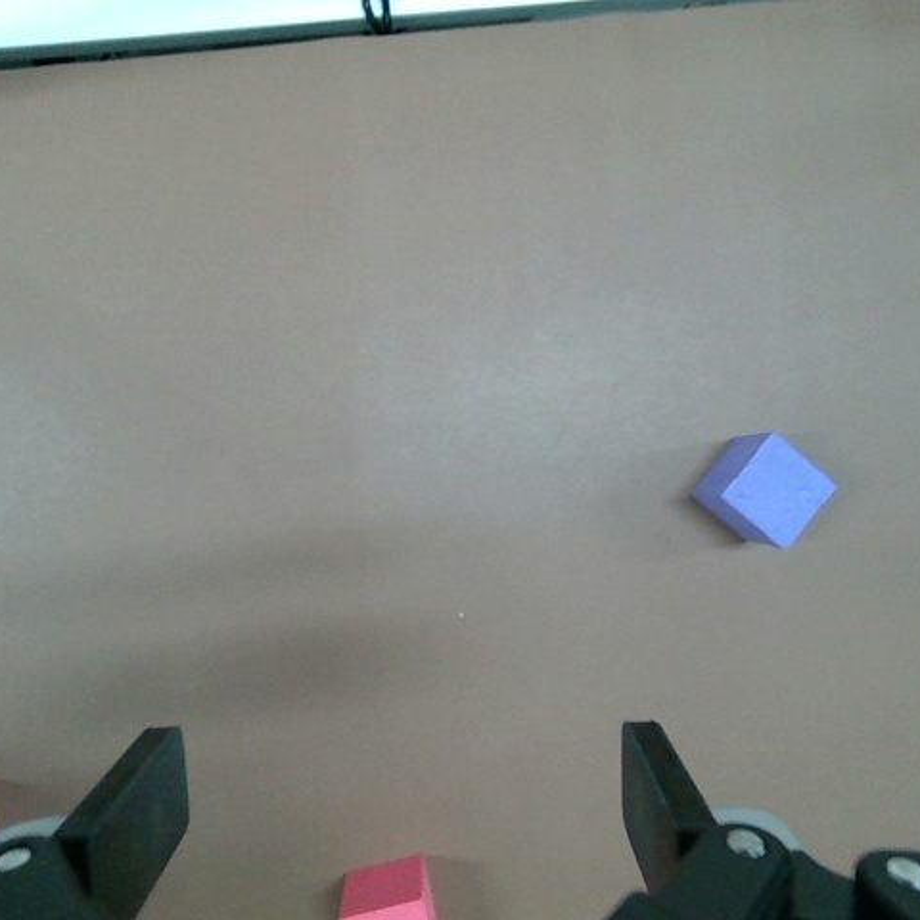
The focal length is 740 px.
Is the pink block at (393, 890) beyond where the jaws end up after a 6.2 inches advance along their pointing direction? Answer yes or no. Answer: Yes.
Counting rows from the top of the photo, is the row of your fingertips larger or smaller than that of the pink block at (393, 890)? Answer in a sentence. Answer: The row number is smaller for the fingertips.
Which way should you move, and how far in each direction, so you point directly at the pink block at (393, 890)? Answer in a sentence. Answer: Depth aside, aligning with the pink block at (393, 890) needs a move of 1.2 inches left and 11.4 inches down.
